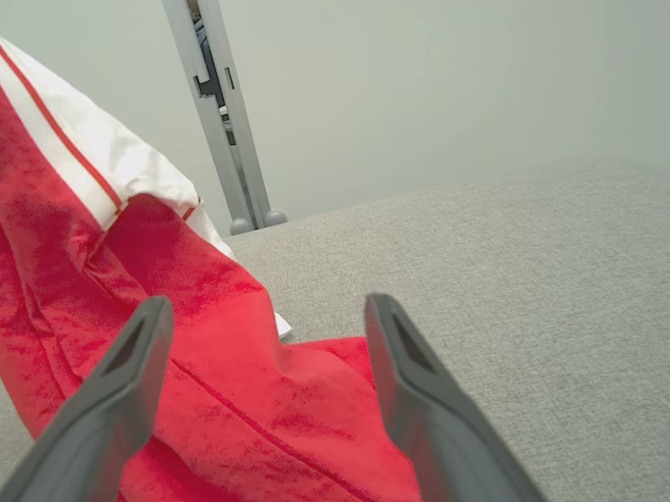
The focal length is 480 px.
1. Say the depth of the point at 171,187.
23.8 centimetres.
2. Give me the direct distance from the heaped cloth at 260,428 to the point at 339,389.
4.7 centimetres.
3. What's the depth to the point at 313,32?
79.3 centimetres.
